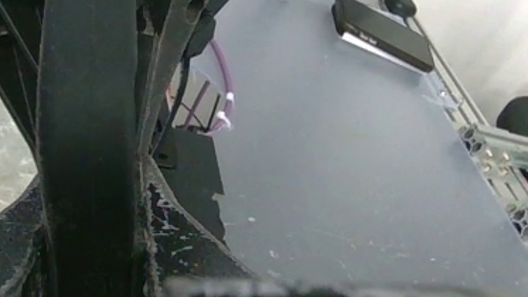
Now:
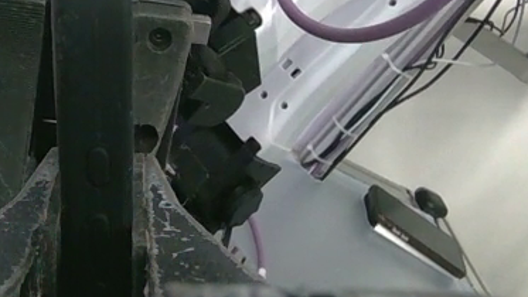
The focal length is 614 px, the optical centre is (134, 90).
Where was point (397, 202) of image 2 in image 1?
[365, 9]
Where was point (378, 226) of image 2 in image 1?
[346, 35]
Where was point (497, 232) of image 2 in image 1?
[468, 22]
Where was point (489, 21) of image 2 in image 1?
out of view
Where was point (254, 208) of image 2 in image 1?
[209, 36]
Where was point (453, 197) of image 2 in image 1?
out of view
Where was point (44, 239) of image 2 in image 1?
on the gripper
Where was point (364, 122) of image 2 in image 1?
out of view
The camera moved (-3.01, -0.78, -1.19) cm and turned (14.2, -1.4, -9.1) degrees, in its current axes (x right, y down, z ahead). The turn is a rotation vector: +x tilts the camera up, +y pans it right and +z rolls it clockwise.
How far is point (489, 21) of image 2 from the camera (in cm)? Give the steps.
In image 1: out of view, so can't triangulate
Estimated depth ≈ 77.2 cm
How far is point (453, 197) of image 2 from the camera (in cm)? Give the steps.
In image 1: out of view, so can't triangulate
Estimated depth ≈ 115.6 cm
